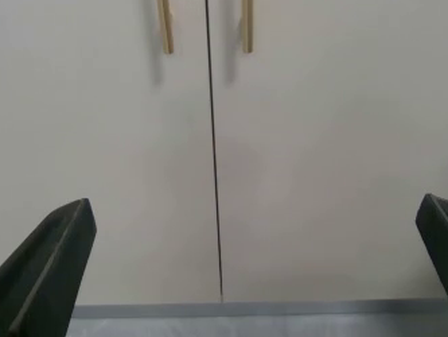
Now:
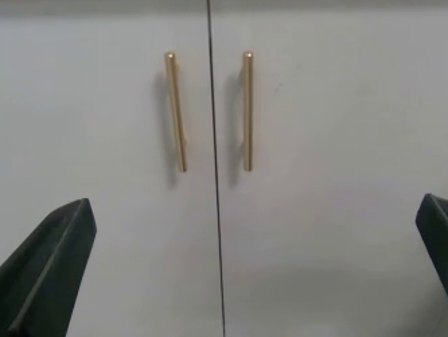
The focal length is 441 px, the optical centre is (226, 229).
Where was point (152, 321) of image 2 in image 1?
[140, 272]
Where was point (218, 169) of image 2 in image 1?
[212, 62]
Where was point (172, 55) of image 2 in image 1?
out of view
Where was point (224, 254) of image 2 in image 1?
[220, 181]
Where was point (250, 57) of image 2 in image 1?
out of view
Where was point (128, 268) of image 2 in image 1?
[110, 203]
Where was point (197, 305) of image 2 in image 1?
[190, 250]
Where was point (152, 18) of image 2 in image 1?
out of view
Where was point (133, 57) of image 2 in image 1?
out of view
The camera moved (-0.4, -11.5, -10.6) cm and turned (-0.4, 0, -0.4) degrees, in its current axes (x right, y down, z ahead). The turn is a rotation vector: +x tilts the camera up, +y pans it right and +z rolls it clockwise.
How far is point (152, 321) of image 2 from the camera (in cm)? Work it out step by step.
Same point in image 1: (140, 272)
Lens distortion: small
Without the rotation = (140, 272) rotated by (0.4, 0, 0.4) degrees = (140, 268)
Parallax in y = 268 - 321 = -53 px
Pixels from centre = 268 - 229 = 39 px
Depth = (focal length * move down - pixels from centre * move ahead) / parallax = (441 * (-11.5) - 39 * (-10.6)) / (-53) = (-5071.5 - (-413.4)) / (-53) = -4658.1 / (-53) = 87.9 cm
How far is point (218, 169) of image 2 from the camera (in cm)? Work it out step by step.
Same point in image 1: (212, 62)
Lens distortion: small
Without the rotation = (212, 62) rotated by (0.4, 0, 0.4) degrees = (213, 58)
Parallax in y = 58 - 169 = -111 px
Pixels from centre = 58 - 229 = -171 px
Depth = (focal length * move down - pixels from centre * move ahead) / parallax = (441 * (-11.5) - (-171) * (-10.6)) / (-111) = (-5071.5 - 1812.6) / (-111) = -6884.1 / (-111) = 62.0 cm
